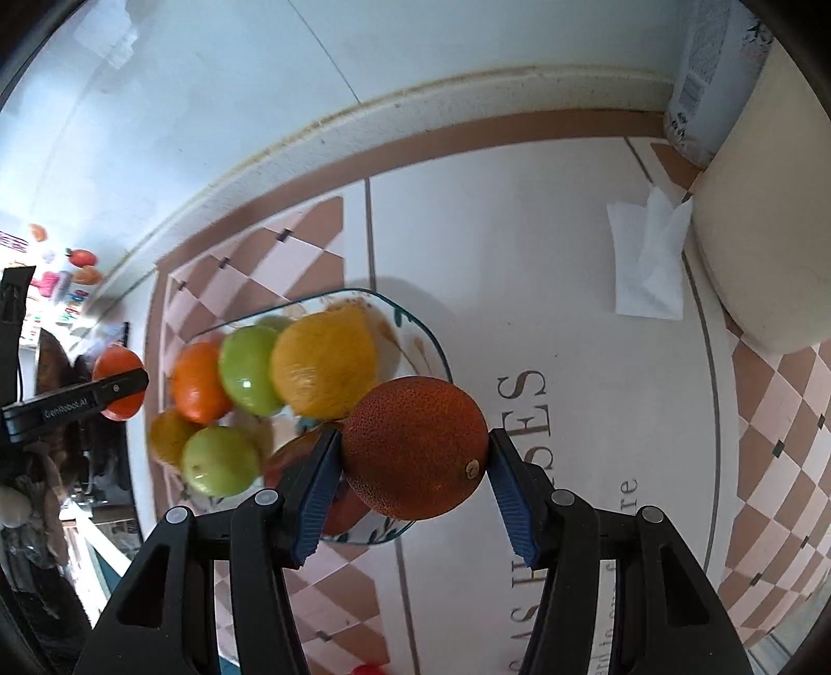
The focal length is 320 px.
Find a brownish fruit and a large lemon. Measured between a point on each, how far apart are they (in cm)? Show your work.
Brownish fruit: at (414, 455), depth: about 9.8 cm
Large lemon: at (324, 362), depth: about 15.2 cm
Offset across the image: about 5.1 cm
Depth offset = 15.2 - 9.8 = 5.4 cm
Distance = sqrt(offset across the image^2 + depth offset^2) = sqrt(5.1^2 + 5.4^2) = 7.4 cm
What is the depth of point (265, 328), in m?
0.19
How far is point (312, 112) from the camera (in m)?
0.20
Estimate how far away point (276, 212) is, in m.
0.27
